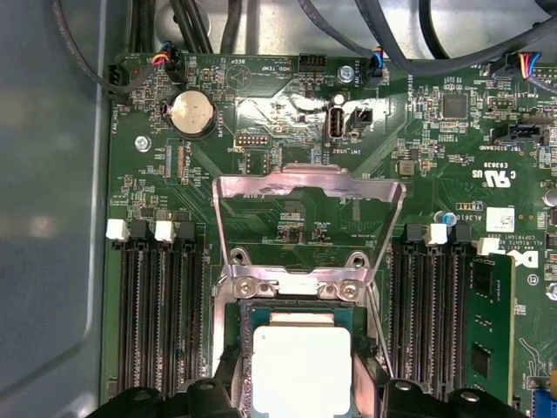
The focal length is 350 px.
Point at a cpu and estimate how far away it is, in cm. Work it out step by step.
Position in the image: (300, 360)
Endpoints: (251, 365), (351, 365)
Span in the image = 351 - 251 = 100 px
Actual span ≈ 4.3 cm
Distance from the camera = focal length · actual span / span in the image = 350 · 4.3 / 100 = 15.1 cm
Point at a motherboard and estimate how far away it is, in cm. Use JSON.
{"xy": [262, 131], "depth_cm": 16.3}
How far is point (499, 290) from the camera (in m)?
0.134
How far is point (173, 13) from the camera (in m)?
0.179
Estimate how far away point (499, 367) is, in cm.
13.2
